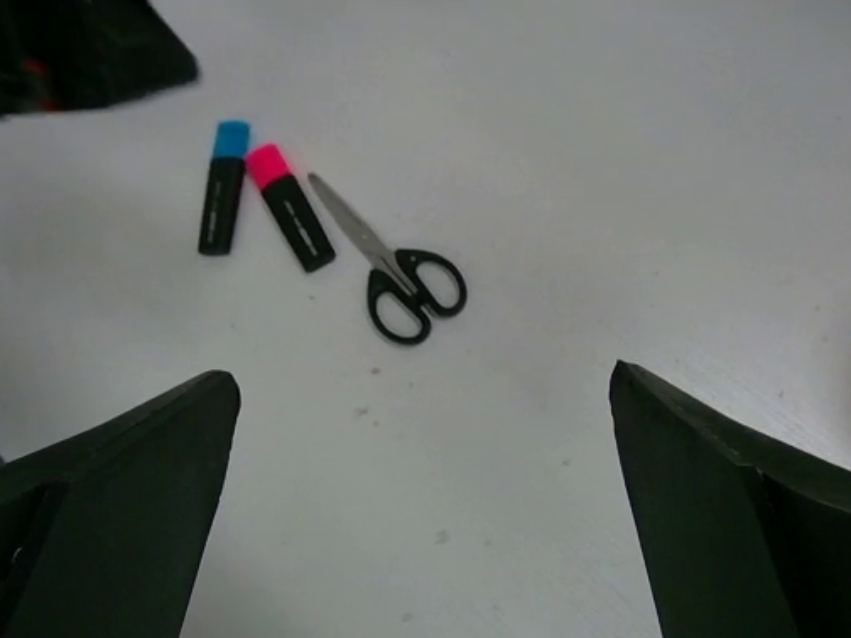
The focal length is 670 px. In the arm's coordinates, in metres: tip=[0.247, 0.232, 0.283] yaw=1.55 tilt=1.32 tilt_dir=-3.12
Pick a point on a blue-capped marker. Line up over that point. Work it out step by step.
Blue-capped marker: pixel (233, 134)
Going straight down, the gripper lands at: (503, 522)
Error right in the image ≈ -0.185 m
Error up in the image ≈ 0.273 m
Image right, in the arm's axes = (cos(yaw), sin(yaw)) = (cos(1.55), sin(1.55)) = (0.021, 1.000)
Image up, in the arm's axes = (-sin(yaw), cos(yaw)) = (-1.000, 0.021)
Move = error right · image right + error up · image up = -0.185 · (0.021, 1.000) + 0.273 · (-1.000, 0.021) = (-0.277, -0.179) m
New position = tip + move = (0.247, 0.232) + (-0.277, -0.179) = (-0.030, 0.053) m
Distance to move = √((-0.277)² + (-0.179)²) = 0.330 m
Lined up before the move (within 0.02 m)? 0.330 ≥ 0.02, so no
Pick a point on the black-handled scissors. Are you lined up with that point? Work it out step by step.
Black-handled scissors: pixel (392, 277)
Going straight down, the gripper lands at: (503, 522)
Error right in the image ≈ -0.066 m
Error up in the image ≈ 0.155 m
Image right, in the arm's axes = (cos(yaw), sin(yaw)) = (cos(1.55), sin(1.55)) = (0.021, 1.000)
Image up, in the arm's axes = (-sin(yaw), cos(yaw)) = (-1.000, 0.021)
Move = error right · image right + error up · image up = -0.066 · (0.021, 1.000) + 0.155 · (-1.000, 0.021) = (-0.156, -0.063) m
New position = tip + move = (0.247, 0.232) + (-0.156, -0.063) = (0.091, 0.169) m
Distance to move = √((-0.156)² + (-0.063)²) = 0.168 m
Lined up (within 0.02 m)? 0.168 ≥ 0.02, so no
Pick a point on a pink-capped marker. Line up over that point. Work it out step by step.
Pink-capped marker: pixel (267, 167)
Going straight down, the gripper lands at: (503, 522)
Error right in the image ≈ -0.155 m
Error up in the image ≈ 0.240 m
Image right, in the arm's axes = (cos(yaw), sin(yaw)) = (cos(1.55), sin(1.55)) = (0.021, 1.000)
Image up, in the arm's axes = (-sin(yaw), cos(yaw)) = (-1.000, 0.021)
Move = error right · image right + error up · image up = -0.155 · (0.021, 1.000) + 0.240 · (-1.000, 0.021) = (-0.243, -0.150) m
New position = tip + move = (0.247, 0.232) + (-0.243, -0.150) = (0.004, 0.082) m
Distance to move = √((-0.243)² + (-0.150)²) = 0.286 m
Lined up before the move (within 0.02 m)? 0.286 ≥ 0.02, so no
